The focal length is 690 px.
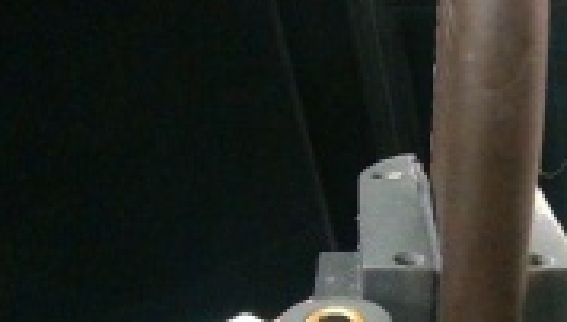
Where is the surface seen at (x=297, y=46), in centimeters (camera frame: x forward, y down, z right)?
(136.7, -21.7, 3.3)

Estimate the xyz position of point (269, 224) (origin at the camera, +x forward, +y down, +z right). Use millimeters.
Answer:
(1405, 129, -25)

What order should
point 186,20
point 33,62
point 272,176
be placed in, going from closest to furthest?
1. point 33,62
2. point 186,20
3. point 272,176

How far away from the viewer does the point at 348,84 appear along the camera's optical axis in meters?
1.429

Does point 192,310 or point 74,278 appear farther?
point 192,310

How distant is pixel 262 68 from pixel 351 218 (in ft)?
1.245

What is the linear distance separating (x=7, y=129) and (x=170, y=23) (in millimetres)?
311

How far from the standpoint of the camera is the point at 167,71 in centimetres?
125.5

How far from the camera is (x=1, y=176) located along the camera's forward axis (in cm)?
115.4

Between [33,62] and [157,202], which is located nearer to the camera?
[33,62]

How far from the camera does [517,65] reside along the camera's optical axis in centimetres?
6.2

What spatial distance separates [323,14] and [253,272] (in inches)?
20.69

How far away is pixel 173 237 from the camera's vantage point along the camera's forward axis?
1.311 metres

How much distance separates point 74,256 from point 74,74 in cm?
30.3

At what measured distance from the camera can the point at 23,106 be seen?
115.2cm

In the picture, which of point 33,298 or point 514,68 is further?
point 33,298

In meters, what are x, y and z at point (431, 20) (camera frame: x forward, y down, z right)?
(1.316, -0.265, 0.283)

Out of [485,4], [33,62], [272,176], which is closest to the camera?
[485,4]

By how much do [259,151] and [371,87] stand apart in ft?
0.843

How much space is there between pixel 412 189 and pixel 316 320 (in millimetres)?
41

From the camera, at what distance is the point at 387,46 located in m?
1.353

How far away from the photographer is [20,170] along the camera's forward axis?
1.166 meters

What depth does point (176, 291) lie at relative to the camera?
1.330 metres
